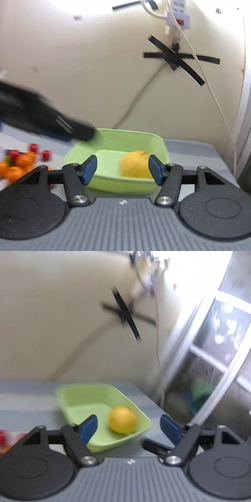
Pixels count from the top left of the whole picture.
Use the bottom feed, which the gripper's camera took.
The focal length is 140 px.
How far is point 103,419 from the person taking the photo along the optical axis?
34.4 centimetres

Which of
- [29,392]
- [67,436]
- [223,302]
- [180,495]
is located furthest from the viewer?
[223,302]

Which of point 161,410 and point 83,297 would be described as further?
point 161,410

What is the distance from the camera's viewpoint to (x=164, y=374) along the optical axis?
629 millimetres

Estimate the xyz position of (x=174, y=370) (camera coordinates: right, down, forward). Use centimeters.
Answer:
(21.2, -2.7, 60.3)

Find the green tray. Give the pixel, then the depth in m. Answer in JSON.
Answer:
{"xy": [73, 398], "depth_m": 0.330}

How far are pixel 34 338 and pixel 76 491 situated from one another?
0.38m

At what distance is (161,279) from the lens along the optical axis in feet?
1.31

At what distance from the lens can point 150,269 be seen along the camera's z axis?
0.31 meters

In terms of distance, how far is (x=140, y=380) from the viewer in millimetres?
634

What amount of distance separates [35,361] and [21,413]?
15.5cm

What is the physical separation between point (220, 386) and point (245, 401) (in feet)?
0.35

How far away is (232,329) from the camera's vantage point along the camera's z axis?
1.338ft

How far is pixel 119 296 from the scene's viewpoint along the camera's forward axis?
0.37 m

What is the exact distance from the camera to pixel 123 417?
0.954 ft

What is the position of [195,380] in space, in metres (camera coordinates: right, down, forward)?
(0.283, 0.014, 0.534)

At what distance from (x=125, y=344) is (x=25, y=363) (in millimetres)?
327

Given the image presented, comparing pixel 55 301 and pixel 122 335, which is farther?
pixel 122 335
